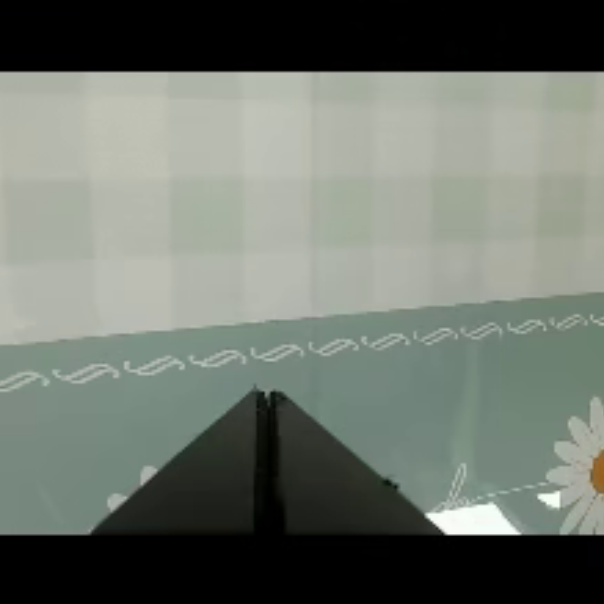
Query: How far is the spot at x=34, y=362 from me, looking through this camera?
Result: Approximately 321 millimeters
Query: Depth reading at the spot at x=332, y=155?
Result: Approximately 364 millimeters
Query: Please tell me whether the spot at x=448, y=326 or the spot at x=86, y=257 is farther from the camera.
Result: The spot at x=448, y=326
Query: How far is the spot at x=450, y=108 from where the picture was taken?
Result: Approximately 388 millimeters
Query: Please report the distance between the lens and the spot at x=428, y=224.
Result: Approximately 395 millimeters
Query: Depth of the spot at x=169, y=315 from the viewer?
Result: Approximately 343 millimeters
